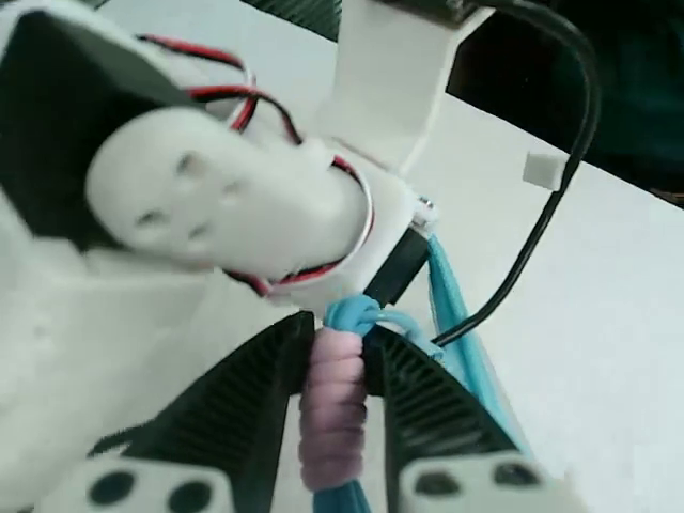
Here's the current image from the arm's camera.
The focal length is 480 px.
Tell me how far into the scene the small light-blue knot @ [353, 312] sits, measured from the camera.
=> 0.13 metres
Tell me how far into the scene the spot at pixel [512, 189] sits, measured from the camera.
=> 0.47 metres
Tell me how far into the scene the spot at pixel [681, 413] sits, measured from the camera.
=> 0.36 metres
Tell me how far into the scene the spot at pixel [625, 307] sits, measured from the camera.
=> 0.41 metres
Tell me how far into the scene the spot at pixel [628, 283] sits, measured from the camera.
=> 0.42 metres
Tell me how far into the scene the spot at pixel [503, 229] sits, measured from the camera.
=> 0.45 metres
